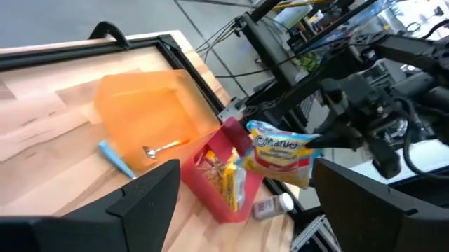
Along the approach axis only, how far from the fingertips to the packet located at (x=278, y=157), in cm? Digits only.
26.7
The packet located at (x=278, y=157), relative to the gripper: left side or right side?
right
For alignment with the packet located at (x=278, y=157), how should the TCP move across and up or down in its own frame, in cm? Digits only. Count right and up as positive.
8.1, -13.3
